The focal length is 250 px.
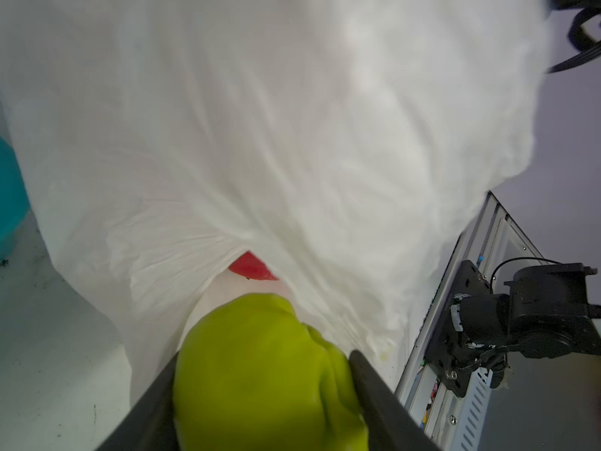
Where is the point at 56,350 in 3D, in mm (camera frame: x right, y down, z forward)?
(-192, 92, 177)

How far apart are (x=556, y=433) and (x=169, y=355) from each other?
644mm

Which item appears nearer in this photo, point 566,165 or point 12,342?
point 12,342

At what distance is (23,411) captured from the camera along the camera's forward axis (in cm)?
16.0

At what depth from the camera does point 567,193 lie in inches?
21.31

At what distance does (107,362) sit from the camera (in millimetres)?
192

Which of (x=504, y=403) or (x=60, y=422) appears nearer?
(x=60, y=422)

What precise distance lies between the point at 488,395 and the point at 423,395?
13.2 cm

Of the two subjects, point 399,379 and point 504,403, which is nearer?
point 399,379

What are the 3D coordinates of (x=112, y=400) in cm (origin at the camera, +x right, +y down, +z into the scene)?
(-15.1, 13.2, 18.8)

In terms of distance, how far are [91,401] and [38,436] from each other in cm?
3.4

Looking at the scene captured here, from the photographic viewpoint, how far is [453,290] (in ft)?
1.44

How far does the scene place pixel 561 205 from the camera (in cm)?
55.8

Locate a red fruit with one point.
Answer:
[252,269]

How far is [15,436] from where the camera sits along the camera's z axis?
0.15m

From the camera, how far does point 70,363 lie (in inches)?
7.08

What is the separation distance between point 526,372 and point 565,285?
0.24 meters

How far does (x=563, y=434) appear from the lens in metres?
0.47
